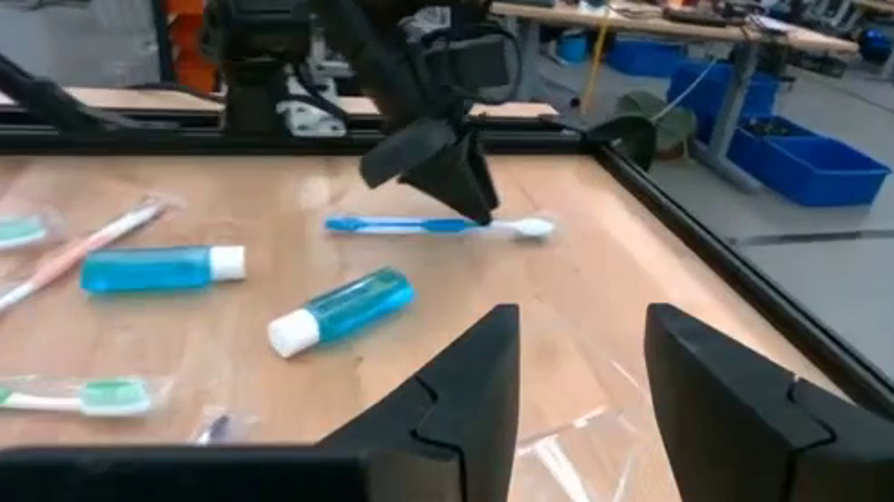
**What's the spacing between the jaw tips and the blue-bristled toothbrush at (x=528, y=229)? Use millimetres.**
390 millimetres

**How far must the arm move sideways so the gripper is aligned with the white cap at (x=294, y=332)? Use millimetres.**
143 millimetres to the left

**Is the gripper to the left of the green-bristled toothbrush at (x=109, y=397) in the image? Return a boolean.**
False

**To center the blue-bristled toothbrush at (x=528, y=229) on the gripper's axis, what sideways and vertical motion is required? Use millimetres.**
8 millimetres to the left, then 123 millimetres down

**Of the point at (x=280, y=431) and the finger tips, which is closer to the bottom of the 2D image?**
The point at (x=280, y=431)

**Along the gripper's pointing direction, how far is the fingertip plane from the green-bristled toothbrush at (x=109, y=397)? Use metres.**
0.147 metres

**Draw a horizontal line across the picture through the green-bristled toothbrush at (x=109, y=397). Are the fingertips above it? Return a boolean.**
True

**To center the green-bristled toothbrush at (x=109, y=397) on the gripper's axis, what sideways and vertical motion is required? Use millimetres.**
221 millimetres to the left, then 129 millimetres down

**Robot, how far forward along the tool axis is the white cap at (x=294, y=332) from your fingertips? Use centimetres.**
19.5 centimetres

